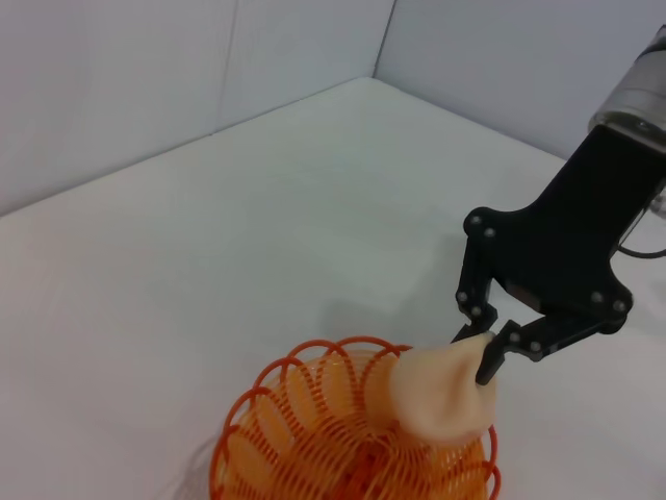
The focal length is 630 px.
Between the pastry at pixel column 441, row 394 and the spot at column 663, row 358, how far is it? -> 31.5 centimeters
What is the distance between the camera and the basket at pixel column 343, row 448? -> 35.1 centimeters
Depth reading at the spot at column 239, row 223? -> 53.9 centimeters
